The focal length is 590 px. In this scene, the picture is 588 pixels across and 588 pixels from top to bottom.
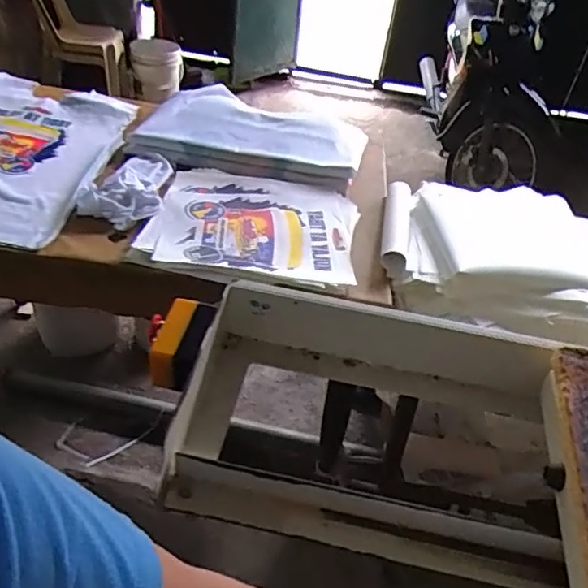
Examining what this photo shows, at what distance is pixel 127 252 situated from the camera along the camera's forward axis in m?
1.121

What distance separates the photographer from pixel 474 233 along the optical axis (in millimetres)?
1433

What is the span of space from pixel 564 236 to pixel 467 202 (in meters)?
0.238

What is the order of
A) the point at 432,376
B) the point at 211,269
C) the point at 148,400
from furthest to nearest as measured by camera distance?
1. the point at 148,400
2. the point at 211,269
3. the point at 432,376

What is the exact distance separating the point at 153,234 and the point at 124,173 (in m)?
0.211

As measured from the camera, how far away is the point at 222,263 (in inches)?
43.50

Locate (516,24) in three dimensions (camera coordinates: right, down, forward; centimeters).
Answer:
(93.9, -113.4, 246.4)

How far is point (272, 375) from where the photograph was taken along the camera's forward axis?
1.907 m

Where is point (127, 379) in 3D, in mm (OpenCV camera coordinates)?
(-537, 277, 1891)

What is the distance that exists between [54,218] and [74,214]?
0.131 ft

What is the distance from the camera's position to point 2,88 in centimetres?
164.3

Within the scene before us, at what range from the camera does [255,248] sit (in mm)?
1146

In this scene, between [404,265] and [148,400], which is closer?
[404,265]

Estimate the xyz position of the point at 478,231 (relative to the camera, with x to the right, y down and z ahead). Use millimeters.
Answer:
(451, -153, 1427)

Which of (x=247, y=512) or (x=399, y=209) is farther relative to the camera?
(x=399, y=209)

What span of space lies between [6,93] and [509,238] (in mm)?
1391

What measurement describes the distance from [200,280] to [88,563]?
84.6cm

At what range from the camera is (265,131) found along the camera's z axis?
154.8cm

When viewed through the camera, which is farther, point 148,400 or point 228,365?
point 148,400

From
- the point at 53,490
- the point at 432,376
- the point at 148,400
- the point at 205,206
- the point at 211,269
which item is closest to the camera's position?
the point at 53,490

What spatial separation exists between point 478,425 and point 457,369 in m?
0.781

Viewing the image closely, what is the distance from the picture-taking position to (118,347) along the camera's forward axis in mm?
1999

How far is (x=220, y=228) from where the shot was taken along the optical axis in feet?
3.978
